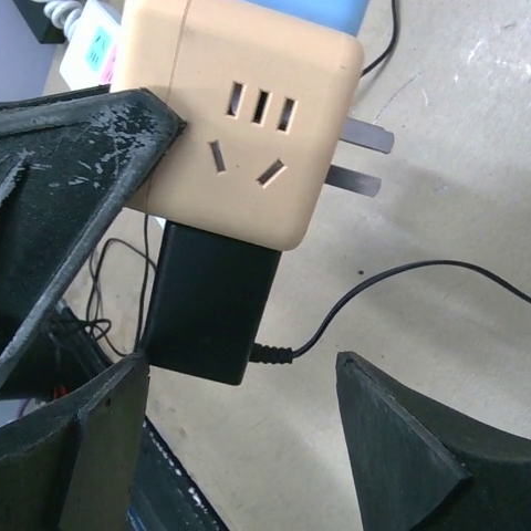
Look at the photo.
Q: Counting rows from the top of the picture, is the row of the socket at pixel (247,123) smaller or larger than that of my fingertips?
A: The row number is smaller for the socket at pixel (247,123).
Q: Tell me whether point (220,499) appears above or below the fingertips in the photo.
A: In the photo, point (220,499) is below the fingertips.
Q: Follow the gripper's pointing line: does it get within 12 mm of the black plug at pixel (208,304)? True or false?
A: False
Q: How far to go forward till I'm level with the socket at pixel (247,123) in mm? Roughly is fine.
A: Something like 20 mm.
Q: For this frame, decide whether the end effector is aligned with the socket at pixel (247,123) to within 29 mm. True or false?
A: False
